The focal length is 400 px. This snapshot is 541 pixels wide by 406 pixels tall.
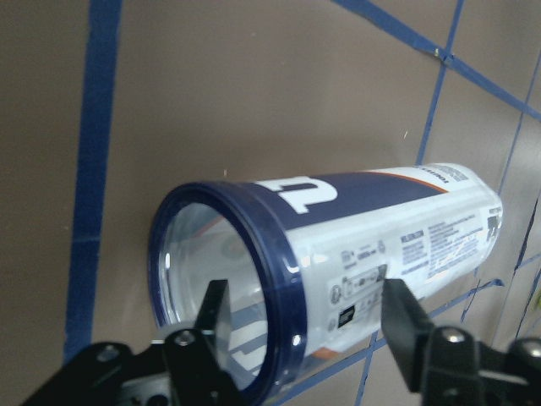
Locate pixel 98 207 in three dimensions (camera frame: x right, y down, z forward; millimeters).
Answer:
(-64, 2, 140)

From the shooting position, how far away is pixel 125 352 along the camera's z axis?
0.11 meters

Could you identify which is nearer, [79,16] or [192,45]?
[79,16]

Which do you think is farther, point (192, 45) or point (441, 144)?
point (441, 144)

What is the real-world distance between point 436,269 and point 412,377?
0.241 ft

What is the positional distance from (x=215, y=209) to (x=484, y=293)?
1.862 ft

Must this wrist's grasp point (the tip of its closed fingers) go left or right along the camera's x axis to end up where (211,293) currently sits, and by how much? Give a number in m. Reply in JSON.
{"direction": "left", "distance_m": 0.034}

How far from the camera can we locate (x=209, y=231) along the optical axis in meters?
0.16

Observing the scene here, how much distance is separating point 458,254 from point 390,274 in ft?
0.21

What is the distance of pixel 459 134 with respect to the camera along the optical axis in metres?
0.35

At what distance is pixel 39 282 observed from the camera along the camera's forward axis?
0.437 feet

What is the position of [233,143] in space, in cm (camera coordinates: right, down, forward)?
(-1.9, -2.6, 17.5)

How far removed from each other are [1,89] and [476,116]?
0.37 metres

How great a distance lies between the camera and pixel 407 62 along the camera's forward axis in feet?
0.84

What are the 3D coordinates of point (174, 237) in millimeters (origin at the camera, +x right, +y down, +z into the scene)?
(-40, 14, 154)

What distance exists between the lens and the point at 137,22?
13.2cm

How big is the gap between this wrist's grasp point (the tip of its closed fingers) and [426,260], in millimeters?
54

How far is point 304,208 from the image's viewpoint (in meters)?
0.13

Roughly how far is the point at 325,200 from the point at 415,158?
18.8cm

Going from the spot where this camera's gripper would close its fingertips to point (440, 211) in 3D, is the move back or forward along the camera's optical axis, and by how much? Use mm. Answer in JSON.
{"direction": "forward", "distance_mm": 26}

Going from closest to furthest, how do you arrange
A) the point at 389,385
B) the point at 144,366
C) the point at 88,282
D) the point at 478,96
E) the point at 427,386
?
the point at 427,386 → the point at 144,366 → the point at 88,282 → the point at 478,96 → the point at 389,385

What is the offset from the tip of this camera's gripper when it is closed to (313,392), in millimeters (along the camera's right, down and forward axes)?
(15, 101, 129)

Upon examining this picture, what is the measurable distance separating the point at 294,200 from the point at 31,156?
83 millimetres

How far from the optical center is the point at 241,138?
0.18m

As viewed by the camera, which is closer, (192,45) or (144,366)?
(144,366)

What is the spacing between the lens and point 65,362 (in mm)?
147

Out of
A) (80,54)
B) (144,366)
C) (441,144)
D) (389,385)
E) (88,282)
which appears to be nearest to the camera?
(144,366)
